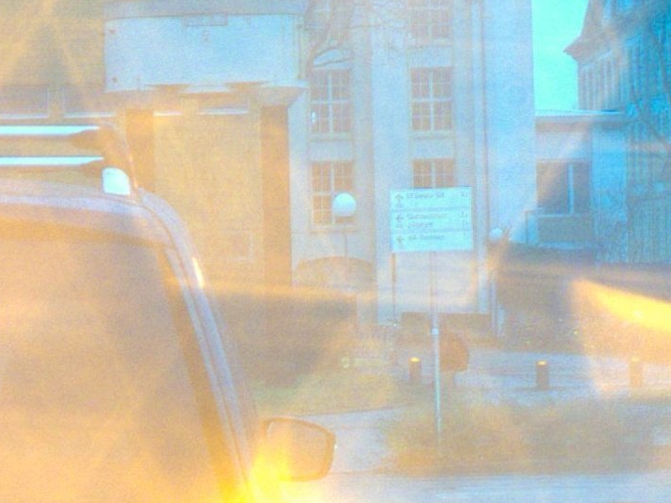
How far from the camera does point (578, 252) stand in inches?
502

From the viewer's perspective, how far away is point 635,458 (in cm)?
1274

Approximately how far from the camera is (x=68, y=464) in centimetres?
473

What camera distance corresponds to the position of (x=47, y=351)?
4.77 m

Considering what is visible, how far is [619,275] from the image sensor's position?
500 inches

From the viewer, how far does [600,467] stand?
12.7 meters

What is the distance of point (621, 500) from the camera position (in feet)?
41.6

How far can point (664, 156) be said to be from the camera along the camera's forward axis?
41.7 feet

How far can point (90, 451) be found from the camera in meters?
4.73

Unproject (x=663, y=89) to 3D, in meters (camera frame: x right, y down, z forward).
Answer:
(1.29, -0.63, 12.76)
